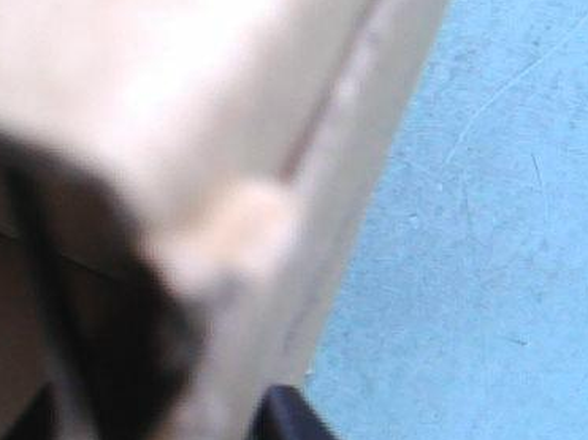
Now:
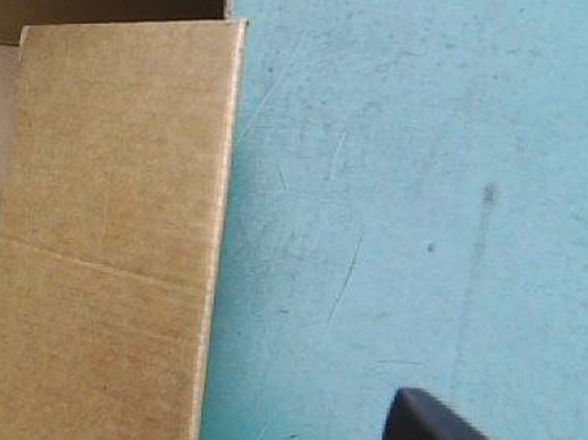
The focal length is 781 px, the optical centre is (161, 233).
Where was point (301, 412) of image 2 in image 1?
out of view
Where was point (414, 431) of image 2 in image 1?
on the gripper
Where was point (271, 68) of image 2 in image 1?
[537, 43]
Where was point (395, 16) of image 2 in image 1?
out of view
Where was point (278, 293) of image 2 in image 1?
[511, 314]
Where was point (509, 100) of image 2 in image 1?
out of view
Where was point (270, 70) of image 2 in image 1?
[534, 44]
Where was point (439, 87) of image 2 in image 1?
out of view
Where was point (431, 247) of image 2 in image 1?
out of view
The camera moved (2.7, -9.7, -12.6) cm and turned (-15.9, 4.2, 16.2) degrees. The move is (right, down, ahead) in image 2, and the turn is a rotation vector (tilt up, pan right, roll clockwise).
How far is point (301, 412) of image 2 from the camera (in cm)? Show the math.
In image 1: out of view, so can't triangulate
Depth ≈ 35.1 cm
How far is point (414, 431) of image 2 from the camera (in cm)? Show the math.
In image 1: it moves with the camera, so can't triangulate
Depth ≈ 10.6 cm
